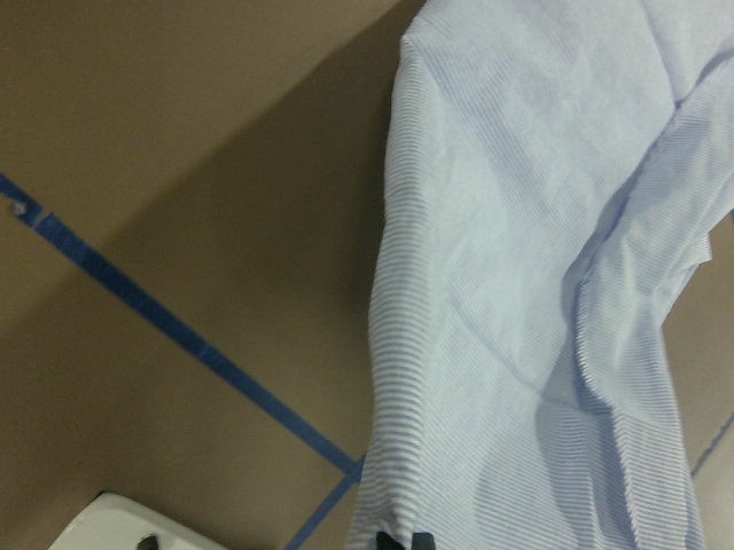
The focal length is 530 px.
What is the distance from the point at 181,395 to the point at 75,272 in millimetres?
78

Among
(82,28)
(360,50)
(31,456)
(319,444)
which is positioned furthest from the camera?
(319,444)

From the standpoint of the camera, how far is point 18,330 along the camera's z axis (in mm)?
230

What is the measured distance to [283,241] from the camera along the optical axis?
0.278 m

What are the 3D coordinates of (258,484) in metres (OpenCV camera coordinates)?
(-0.062, 0.117, 0.302)

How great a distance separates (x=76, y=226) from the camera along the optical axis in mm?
233

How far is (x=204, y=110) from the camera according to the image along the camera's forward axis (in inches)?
9.73

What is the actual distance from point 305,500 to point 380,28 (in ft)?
0.887

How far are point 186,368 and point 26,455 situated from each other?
0.078 meters

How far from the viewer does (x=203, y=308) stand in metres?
0.266

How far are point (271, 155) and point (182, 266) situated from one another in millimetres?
70

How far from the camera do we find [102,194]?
0.772 ft

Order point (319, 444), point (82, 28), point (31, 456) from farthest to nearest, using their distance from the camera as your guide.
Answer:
point (319, 444) → point (31, 456) → point (82, 28)

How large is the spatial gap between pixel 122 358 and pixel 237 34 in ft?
0.526

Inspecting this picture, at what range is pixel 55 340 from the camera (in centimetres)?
23.7

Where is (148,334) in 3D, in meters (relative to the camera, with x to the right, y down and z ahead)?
(-0.105, 0.027, 0.255)

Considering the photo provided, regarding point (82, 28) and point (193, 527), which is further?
point (193, 527)

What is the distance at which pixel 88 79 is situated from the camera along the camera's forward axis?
22.2cm

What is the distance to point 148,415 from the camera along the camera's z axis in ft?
0.861

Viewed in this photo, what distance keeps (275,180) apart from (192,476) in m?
0.161

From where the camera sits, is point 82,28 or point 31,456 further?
point 31,456

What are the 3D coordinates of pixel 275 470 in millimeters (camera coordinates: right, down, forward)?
(-52, 110, 305)
